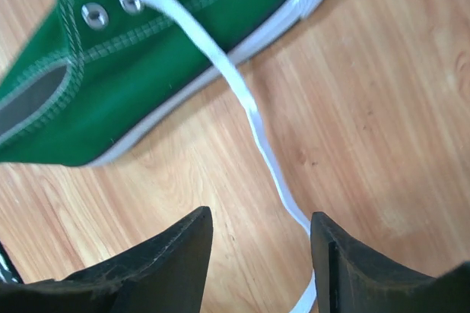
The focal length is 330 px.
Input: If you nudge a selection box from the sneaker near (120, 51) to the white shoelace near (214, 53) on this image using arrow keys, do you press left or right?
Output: right
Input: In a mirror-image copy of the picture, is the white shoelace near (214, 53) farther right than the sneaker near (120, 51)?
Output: no
